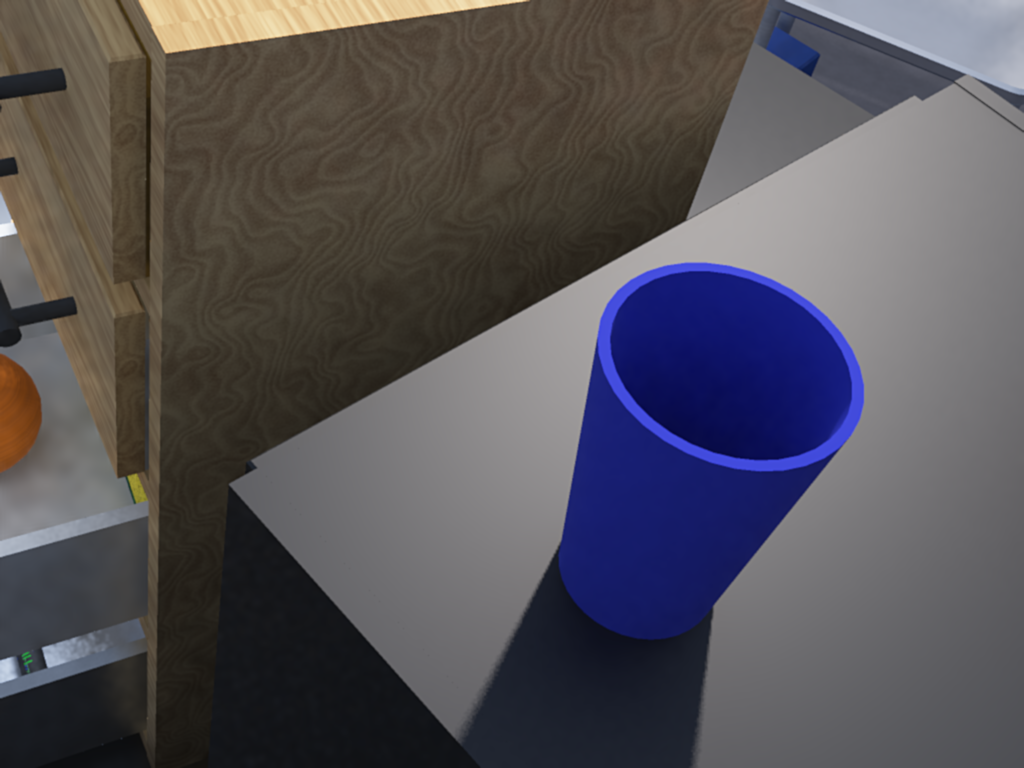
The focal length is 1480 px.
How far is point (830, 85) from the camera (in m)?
2.87
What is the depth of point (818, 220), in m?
0.54
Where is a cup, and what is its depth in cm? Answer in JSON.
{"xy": [718, 396], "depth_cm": 40.1}
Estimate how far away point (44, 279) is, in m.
0.68
